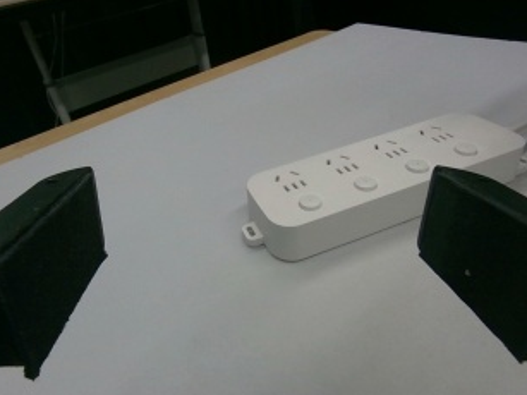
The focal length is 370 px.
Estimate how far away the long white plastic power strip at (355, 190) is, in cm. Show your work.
Actual size ~ 21.9 cm
Edges: (242, 228), (520, 136)
Size in pixels = sqrt((520 - 242)**2 + (228 - 136)**2) = 293 px
Distance from the camera = focal length * actual size / size in pixels = 370 * 21.9 / 293 = 27.7 cm
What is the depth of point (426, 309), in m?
0.21
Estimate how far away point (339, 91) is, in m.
0.47
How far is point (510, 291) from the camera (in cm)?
7.3
